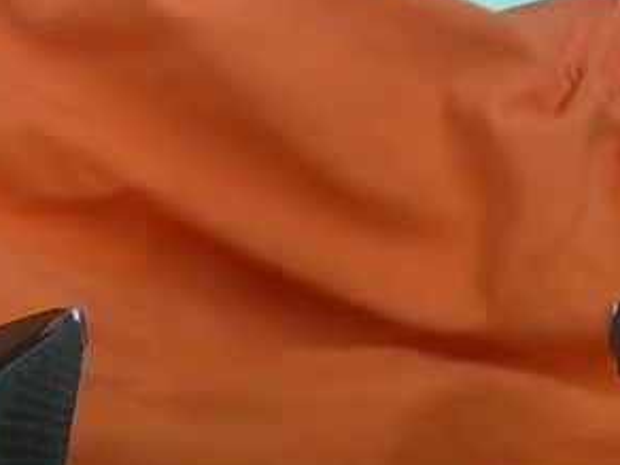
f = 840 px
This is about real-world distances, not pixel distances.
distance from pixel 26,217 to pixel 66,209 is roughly 0.4 inches
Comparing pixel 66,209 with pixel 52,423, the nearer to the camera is pixel 52,423.
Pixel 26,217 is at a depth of 6.8 inches.
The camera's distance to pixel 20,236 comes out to 6.7 inches.
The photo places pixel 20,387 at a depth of 3.1 inches.
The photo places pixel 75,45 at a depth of 7.2 inches.
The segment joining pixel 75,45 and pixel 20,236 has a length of 1.8 inches.
